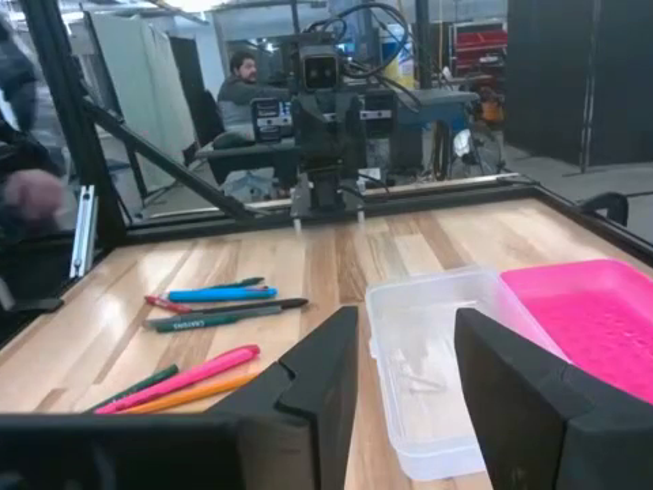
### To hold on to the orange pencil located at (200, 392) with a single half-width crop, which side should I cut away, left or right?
right

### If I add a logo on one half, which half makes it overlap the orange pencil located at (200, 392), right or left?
left

